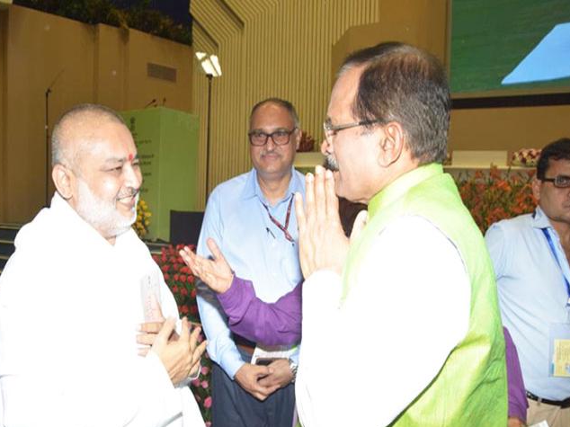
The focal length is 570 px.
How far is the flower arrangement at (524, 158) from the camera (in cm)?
514.8
